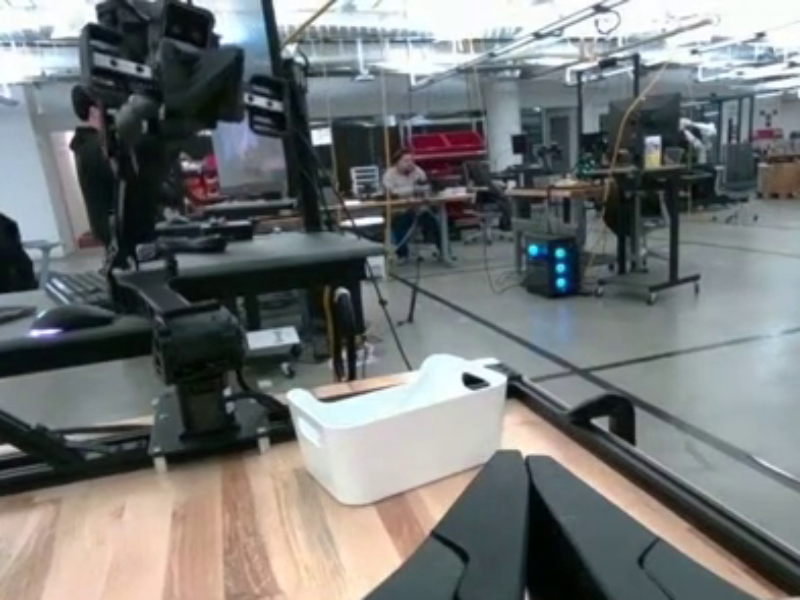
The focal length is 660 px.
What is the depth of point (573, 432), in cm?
70.8
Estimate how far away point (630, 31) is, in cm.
537.0
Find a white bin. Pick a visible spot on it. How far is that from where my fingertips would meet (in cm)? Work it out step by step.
Where the fingertips would meet: at (529, 483), depth ≈ 10.9 cm
White bin: at (412, 434), depth ≈ 57.9 cm
Ahead = object depth - fingertip depth = 57.9 - 10.9 = 47.0 cm
Right of the fingertips ≈ -5.8 cm
Down from the fingertips ≈ 3.7 cm
Total distance = √(ahead² + right² + down²) = √(47.0² + (-5.8)² + 3.7²) = 47.5 cm
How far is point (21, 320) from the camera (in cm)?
117.5
